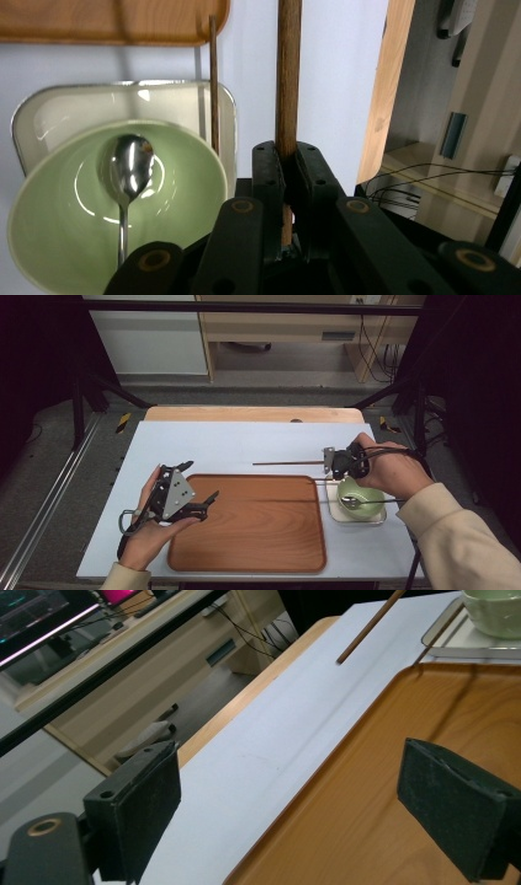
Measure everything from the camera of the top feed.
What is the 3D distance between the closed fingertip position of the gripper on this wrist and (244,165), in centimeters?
17.0

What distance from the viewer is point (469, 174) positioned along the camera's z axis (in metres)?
1.150

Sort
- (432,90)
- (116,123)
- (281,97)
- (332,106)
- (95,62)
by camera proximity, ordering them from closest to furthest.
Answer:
1. (281,97)
2. (116,123)
3. (95,62)
4. (332,106)
5. (432,90)

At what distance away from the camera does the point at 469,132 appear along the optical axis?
1136 millimetres

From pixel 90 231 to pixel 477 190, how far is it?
1426 millimetres

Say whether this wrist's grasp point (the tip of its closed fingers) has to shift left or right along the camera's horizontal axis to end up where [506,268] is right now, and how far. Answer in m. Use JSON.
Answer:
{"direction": "right", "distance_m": 0.040}

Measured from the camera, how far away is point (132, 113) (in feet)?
0.656

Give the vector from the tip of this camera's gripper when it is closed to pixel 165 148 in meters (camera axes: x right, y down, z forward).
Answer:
(-0.082, -0.006, 0.094)

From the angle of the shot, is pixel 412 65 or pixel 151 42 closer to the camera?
pixel 151 42

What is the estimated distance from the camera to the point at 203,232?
0.201 meters

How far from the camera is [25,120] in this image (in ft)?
0.519

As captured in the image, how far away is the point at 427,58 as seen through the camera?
60.86 inches

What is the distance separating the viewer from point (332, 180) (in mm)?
79

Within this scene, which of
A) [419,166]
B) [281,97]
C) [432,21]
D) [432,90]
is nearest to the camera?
[281,97]

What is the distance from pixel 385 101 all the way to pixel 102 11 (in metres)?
0.394

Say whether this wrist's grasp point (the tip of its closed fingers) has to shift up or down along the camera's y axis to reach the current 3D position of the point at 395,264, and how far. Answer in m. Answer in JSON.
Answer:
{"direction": "down", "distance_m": 0.016}

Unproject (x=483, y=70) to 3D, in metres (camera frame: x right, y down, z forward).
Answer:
(0.907, -0.310, 1.071)

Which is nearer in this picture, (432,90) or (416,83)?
(416,83)

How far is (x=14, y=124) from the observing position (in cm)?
15.3

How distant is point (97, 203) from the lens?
0.198 m

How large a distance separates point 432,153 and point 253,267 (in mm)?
1899

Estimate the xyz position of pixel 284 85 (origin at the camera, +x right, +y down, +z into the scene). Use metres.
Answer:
(0.008, -0.021, 0.090)

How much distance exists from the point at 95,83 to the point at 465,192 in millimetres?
1453

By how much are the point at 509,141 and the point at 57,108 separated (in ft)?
4.578

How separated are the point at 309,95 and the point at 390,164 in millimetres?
1371

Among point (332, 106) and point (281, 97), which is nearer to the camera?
point (281, 97)

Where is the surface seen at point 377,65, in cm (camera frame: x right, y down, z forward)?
(17.1, -11.8, 38.4)
